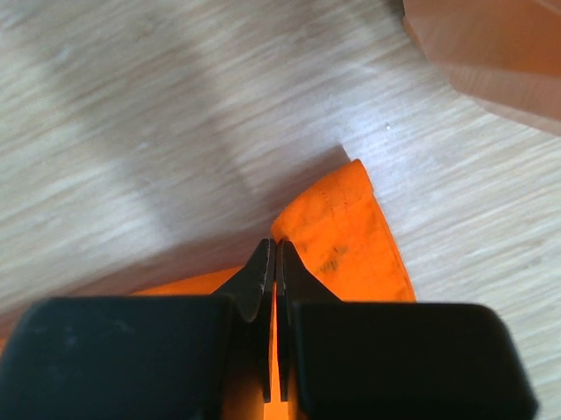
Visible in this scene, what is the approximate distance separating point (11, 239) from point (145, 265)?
0.058m

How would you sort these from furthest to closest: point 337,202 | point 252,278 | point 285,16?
point 337,202 > point 285,16 > point 252,278

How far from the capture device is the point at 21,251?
0.514 ft

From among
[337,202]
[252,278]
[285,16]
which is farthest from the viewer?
[337,202]

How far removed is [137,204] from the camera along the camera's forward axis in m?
0.153

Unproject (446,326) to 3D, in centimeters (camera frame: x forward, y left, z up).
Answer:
(3.3, -1.6, -1.1)

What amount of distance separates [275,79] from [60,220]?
0.369ft

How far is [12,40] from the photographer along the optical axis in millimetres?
123

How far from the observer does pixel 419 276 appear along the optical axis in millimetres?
186

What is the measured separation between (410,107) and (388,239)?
0.204 feet

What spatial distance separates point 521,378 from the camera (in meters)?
0.031

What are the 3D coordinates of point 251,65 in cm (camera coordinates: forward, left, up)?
(13.5, 1.1, 5.7)

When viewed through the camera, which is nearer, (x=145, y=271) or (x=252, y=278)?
(x=252, y=278)

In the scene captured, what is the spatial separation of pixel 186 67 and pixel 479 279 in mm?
185

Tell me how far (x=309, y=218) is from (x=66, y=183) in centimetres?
10.5

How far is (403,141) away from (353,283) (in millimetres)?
74

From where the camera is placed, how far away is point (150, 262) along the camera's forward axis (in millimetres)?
166

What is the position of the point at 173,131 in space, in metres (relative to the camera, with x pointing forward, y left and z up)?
(0.142, 0.044, 0.032)

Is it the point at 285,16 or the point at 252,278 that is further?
the point at 285,16

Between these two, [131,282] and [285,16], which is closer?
[285,16]

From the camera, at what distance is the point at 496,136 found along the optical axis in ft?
0.515

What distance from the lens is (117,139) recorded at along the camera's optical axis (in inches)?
5.55

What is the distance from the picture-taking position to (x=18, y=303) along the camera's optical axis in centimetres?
16.8
